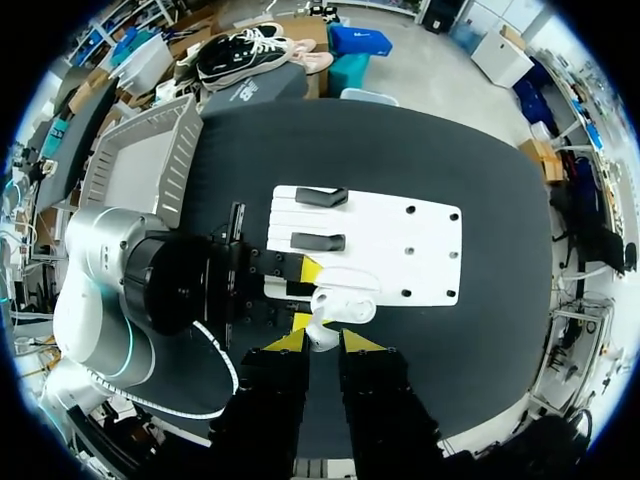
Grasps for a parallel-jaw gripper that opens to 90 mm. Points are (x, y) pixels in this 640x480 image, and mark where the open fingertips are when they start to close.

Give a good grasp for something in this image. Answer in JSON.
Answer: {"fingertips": [[320, 215], [323, 186]]}

